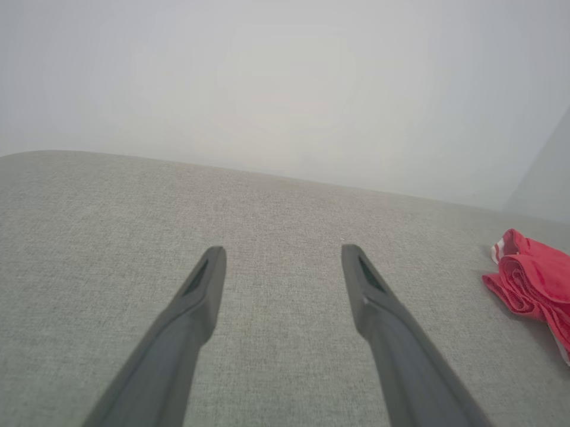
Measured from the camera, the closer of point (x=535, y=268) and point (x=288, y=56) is point (x=535, y=268).
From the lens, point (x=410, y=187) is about 67.3 cm away.
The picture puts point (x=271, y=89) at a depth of 54.7 cm.
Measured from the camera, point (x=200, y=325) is 8.0 cm away.
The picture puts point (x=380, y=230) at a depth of 33.4 cm.
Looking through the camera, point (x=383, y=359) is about 6.9 cm away.
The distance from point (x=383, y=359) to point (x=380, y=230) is 28.0 cm.
